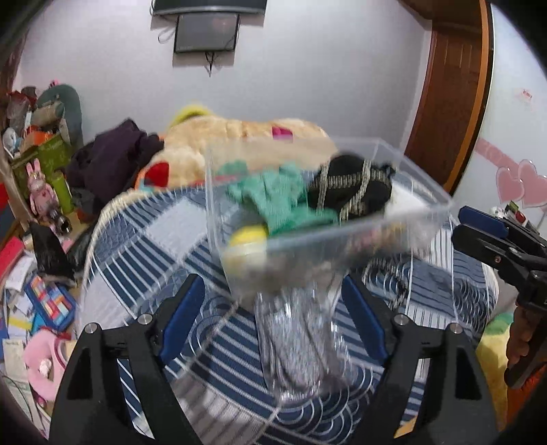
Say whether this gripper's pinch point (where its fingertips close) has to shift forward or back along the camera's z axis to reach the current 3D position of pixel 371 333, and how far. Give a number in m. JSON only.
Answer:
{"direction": "back", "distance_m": 0.060}

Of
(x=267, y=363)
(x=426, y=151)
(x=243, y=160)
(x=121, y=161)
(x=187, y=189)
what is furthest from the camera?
(x=426, y=151)

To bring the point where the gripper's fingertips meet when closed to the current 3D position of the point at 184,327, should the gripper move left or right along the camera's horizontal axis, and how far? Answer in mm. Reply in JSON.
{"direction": "left", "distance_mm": 39}

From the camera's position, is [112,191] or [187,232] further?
[112,191]

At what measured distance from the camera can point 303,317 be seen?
0.463 ft

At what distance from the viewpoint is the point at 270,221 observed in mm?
155

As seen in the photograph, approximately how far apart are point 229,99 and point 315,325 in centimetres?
153.0

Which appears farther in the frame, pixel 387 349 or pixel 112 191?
pixel 112 191

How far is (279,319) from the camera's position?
0.134 m

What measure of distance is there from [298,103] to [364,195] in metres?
1.578

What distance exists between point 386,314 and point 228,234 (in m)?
0.183

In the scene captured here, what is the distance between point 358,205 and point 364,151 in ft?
0.576

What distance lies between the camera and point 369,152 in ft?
0.976

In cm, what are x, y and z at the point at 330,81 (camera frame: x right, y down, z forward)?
(45.2, -113.2, 138.3)

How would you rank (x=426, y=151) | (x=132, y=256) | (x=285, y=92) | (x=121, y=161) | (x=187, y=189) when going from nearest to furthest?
(x=132, y=256) → (x=187, y=189) → (x=121, y=161) → (x=285, y=92) → (x=426, y=151)

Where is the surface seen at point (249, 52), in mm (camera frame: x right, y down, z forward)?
(-170, -1163, 1093)

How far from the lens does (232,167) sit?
26.0cm

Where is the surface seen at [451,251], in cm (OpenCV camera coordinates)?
(25.0, 4.2, 21.6)

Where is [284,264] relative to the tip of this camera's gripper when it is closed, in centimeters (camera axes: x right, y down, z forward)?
(0.8, -0.4, 2.2)

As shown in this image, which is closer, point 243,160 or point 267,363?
point 267,363

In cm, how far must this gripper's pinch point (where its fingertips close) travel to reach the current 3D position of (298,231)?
3.8

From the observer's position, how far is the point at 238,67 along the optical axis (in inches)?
45.30

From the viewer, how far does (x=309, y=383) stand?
4.25 inches

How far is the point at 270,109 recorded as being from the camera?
4.702ft

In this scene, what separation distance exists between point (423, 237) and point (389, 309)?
0.187 m

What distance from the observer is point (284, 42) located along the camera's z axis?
1091 millimetres

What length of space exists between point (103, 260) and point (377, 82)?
85.61 inches
